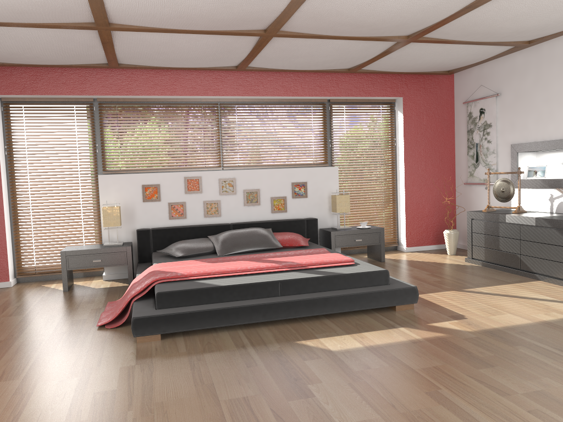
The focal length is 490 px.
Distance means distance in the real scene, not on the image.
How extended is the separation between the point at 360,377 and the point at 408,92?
484 cm

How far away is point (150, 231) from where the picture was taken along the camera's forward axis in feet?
18.1

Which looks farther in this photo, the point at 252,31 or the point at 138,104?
the point at 138,104

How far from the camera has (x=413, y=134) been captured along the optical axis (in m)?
6.62

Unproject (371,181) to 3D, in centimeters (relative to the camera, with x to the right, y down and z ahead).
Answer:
(124, -41, 671)

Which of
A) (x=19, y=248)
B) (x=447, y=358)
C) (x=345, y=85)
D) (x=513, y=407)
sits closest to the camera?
(x=513, y=407)

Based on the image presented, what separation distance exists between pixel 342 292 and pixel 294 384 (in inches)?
50.6

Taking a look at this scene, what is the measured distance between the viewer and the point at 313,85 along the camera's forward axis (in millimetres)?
6208

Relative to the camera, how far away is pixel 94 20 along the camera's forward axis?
3758 millimetres

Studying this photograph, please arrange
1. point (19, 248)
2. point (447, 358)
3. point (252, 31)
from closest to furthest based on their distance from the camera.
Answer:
1. point (447, 358)
2. point (252, 31)
3. point (19, 248)

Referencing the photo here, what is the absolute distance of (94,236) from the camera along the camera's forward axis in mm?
5766

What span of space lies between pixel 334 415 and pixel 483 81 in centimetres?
524

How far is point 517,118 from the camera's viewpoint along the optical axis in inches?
222

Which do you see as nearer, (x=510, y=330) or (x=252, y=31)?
(x=510, y=330)

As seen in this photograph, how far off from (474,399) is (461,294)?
81.5 inches

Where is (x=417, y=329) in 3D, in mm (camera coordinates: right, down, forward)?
(941, 827, 3387)

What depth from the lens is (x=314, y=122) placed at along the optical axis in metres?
6.44

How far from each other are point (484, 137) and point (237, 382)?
490cm

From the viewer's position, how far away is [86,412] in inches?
92.8

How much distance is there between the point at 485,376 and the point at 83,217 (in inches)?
186

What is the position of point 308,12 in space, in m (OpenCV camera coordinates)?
(0.21, -1.53, 3.76)

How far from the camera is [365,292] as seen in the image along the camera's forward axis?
3.76 meters
